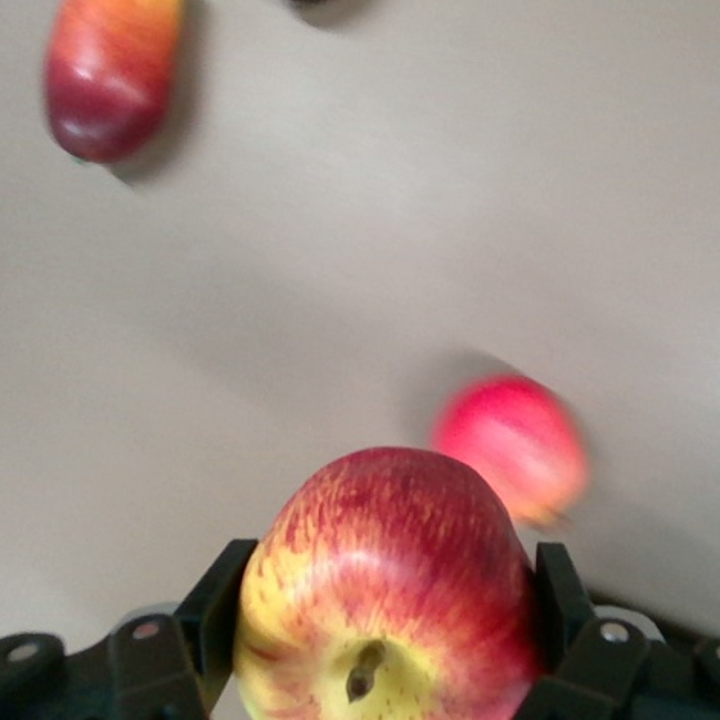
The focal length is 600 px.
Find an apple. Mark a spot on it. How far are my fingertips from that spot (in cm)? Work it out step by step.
Where the fingertips would meet: pixel (396, 583), depth ≈ 16.4 cm
Apple: pixel (389, 601), depth ≈ 11.2 cm
Ahead = object depth − fingertip depth = 11.2 − 16.4 = -5.2 cm
Right of the fingertips ≈ 0.2 cm
Down from the fingertips ≈ -1.6 cm
Distance = √(ahead² + right² + down²) = √((-5.2)² + 0.2² + (-1.6)²) = 5.4 cm
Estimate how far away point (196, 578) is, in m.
0.397
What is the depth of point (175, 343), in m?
0.383
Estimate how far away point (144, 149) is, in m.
0.374
